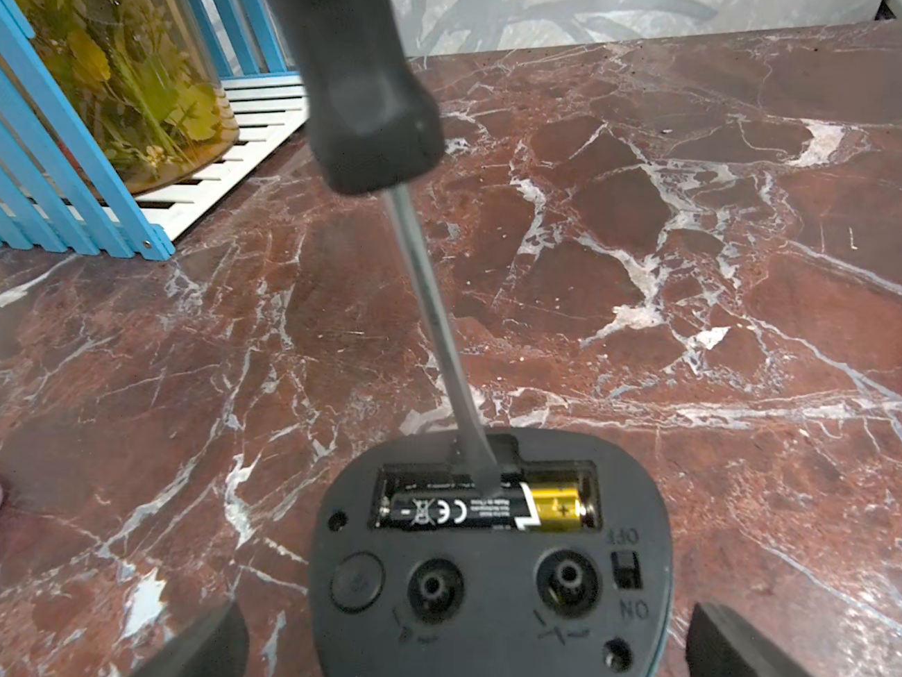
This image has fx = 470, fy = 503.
Looking down the gripper's axis, the fingertips are behind the battery @ (485, 508) by 2.6 cm.
For a straight-on approach to the battery @ (485, 508), shift the end effector 0.5 cm to the right and 0.6 cm up.
Lining my fingers up with the alarm @ (492, 671) takes a sideways move of 0.6 cm to the right.
